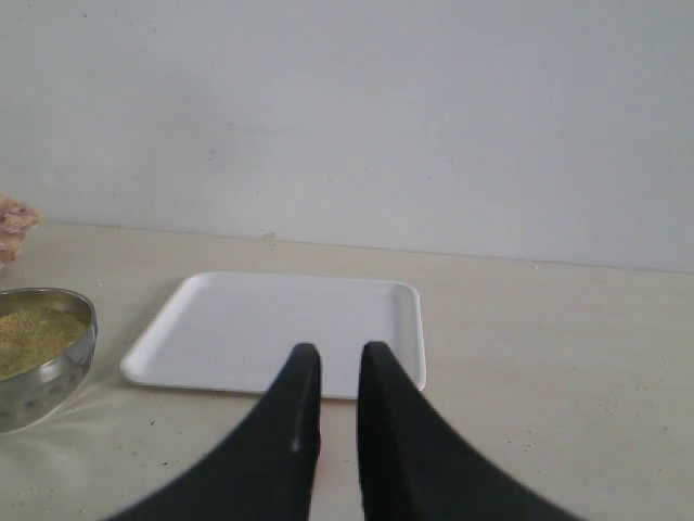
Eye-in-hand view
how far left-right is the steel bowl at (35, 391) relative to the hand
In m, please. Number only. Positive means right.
-0.210
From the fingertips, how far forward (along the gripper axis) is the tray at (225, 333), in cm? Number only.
35.3
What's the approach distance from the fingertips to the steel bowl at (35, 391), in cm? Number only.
21.3
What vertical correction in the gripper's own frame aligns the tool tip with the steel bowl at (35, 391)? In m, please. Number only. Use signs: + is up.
-0.156
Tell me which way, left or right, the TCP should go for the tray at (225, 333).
left
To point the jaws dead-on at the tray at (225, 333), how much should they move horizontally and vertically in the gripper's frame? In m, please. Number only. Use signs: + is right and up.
-0.112, -0.195
